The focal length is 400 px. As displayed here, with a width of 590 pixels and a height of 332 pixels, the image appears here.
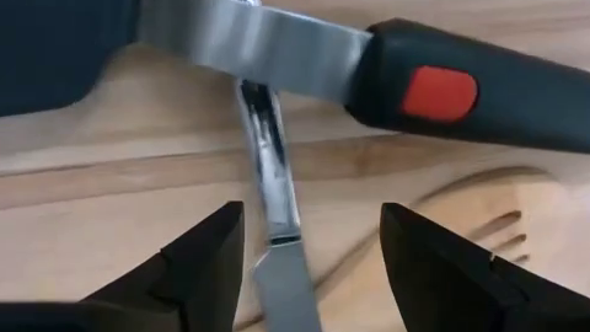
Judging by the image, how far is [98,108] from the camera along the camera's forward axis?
131 millimetres

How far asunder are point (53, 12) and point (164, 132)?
53 millimetres

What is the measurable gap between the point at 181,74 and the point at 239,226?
66 millimetres

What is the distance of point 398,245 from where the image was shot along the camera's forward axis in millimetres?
90

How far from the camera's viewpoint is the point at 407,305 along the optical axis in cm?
8.8

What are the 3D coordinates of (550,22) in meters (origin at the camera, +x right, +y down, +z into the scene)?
(0.103, -0.058, 0.163)

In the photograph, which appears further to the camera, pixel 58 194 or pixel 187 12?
pixel 58 194

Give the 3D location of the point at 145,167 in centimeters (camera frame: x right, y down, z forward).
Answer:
(-5.6, 0.1, 14.7)

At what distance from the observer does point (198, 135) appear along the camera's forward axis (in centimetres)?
14.6

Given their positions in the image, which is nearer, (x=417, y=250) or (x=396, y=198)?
(x=417, y=250)

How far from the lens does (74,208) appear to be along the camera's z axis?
148 mm

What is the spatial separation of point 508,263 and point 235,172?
0.11 m

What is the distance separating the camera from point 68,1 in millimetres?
100

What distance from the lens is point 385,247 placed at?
10.0cm

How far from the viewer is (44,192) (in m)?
0.14

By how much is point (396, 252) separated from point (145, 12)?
0.09 metres

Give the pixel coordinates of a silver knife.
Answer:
(274, 180)

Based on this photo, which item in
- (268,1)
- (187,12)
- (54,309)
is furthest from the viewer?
(268,1)

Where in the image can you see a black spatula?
(468, 92)
